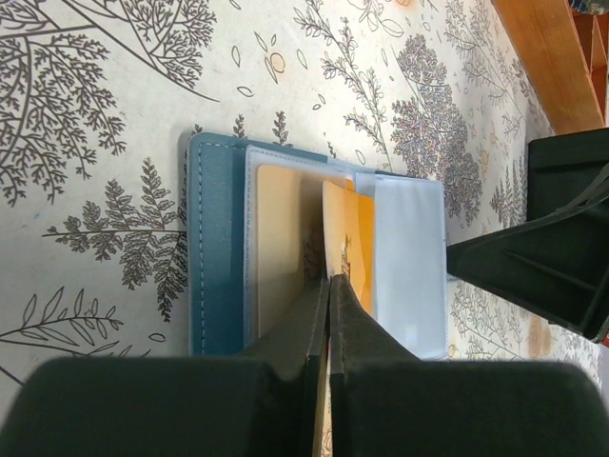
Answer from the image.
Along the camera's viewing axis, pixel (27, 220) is 103 mm out.
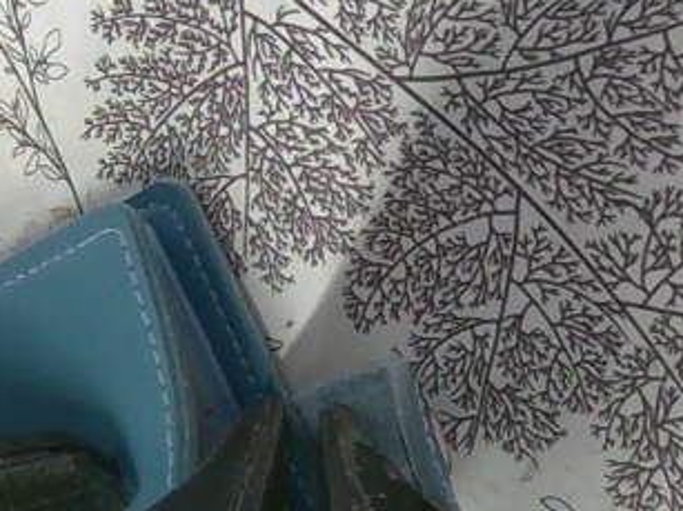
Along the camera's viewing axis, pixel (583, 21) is 122 mm out.
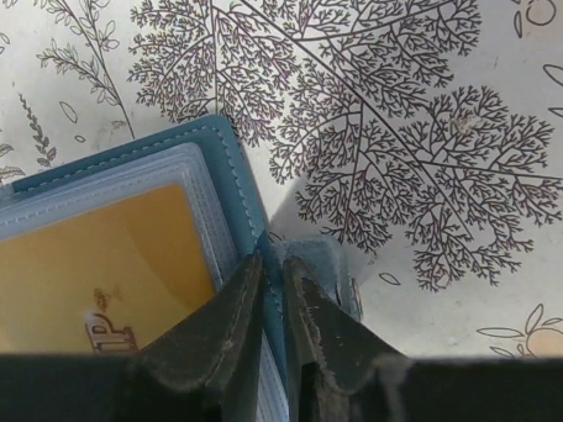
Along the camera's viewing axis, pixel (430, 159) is 127 mm out.
